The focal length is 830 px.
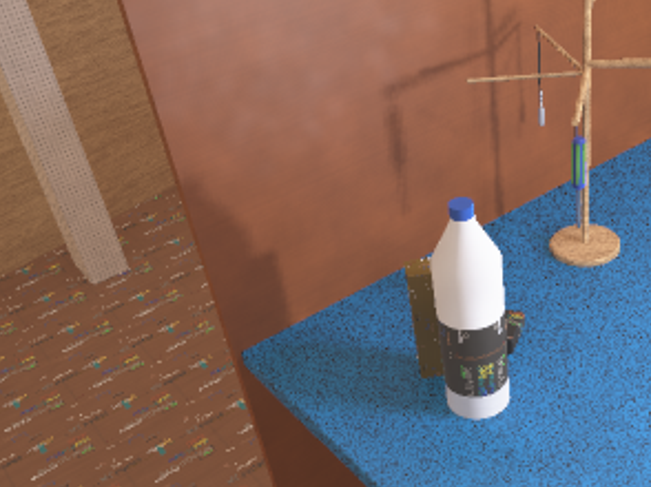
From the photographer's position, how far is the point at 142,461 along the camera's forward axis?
2.029 m

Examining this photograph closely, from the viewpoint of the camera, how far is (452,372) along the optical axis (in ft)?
3.525

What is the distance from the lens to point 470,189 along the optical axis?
1455mm

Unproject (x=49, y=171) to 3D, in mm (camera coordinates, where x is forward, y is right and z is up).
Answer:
(2536, -775, 200)

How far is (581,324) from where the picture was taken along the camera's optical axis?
4.019ft

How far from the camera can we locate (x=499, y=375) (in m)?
1.069

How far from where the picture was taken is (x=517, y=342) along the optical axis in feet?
3.975

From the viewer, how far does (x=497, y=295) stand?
1.007 meters

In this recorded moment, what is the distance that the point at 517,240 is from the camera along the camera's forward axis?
1.449 meters

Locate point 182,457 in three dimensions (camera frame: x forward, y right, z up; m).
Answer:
(2.016, -0.335, -0.509)

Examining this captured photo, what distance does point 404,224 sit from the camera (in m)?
1.402

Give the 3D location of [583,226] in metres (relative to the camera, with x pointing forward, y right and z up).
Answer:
(1.363, 0.433, 0.029)
